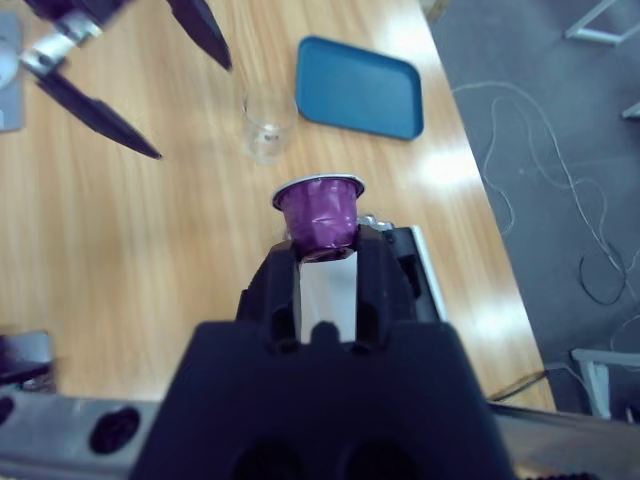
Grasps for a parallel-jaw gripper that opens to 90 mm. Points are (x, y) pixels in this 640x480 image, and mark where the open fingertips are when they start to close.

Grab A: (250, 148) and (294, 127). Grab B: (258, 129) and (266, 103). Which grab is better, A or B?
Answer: A

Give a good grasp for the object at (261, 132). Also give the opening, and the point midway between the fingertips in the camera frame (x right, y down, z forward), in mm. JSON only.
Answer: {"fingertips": [[240, 126], [295, 137]], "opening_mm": 83, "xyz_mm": [-90, -185, 452]}

